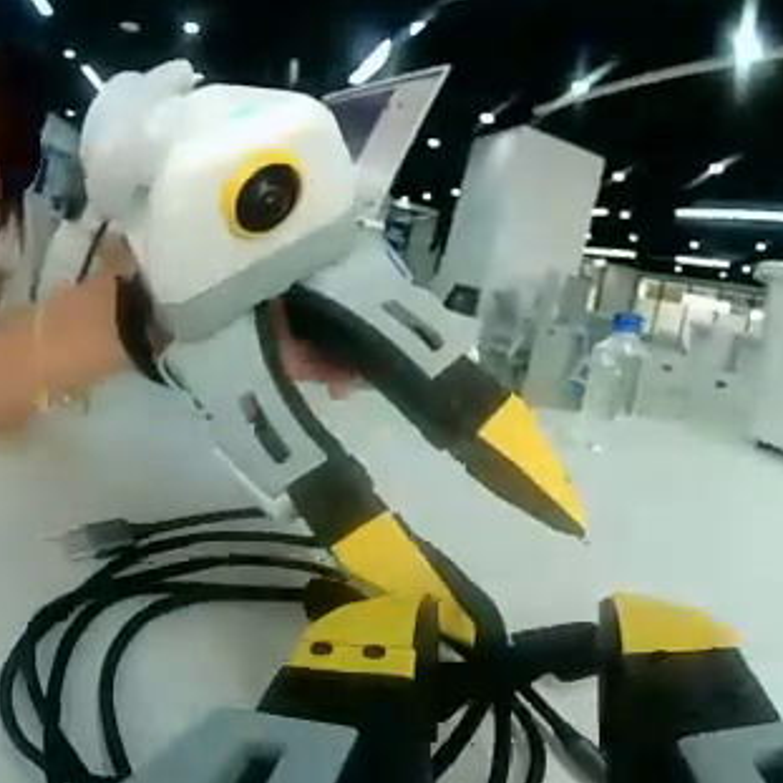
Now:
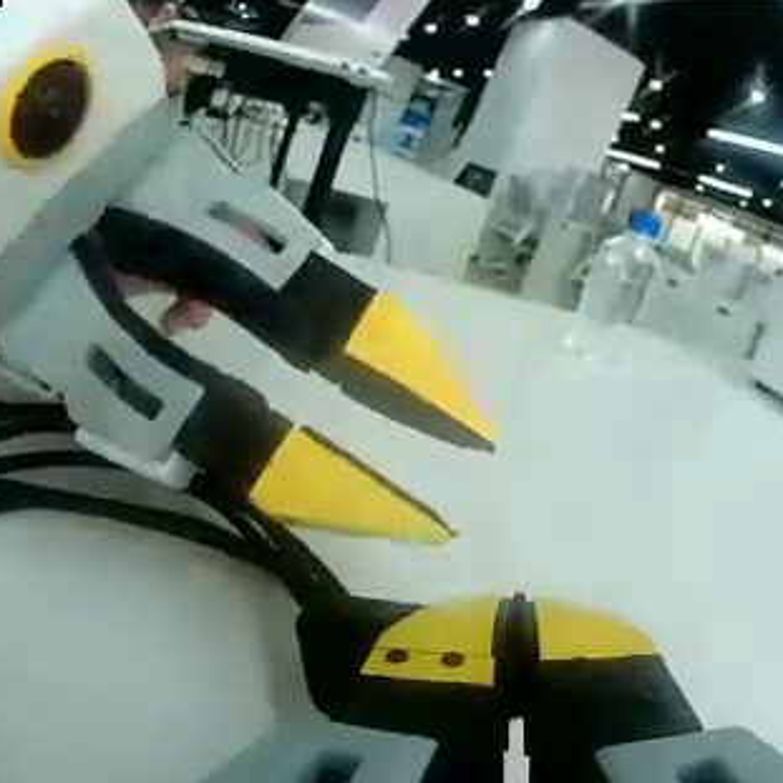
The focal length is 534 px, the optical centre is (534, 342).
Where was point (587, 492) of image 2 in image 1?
[623, 547]
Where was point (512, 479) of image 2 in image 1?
[561, 546]
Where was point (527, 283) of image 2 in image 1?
[527, 393]
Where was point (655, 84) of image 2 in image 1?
[618, 175]
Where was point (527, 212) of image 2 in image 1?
[515, 325]
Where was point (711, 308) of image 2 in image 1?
[707, 383]
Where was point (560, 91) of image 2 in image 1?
[529, 199]
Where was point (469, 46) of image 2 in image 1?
[434, 168]
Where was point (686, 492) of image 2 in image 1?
[704, 537]
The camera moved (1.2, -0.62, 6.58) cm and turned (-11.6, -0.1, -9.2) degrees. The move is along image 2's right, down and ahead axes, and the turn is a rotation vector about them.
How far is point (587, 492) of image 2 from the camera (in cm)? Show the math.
Match in image 1: (623, 547)
Lens distortion: too large to triangulate
Depth by eye ≈ 25.4 cm
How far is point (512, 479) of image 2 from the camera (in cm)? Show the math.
Match in image 1: (561, 546)
Lens distortion: too large to triangulate
Depth by eye ≈ 24.0 cm
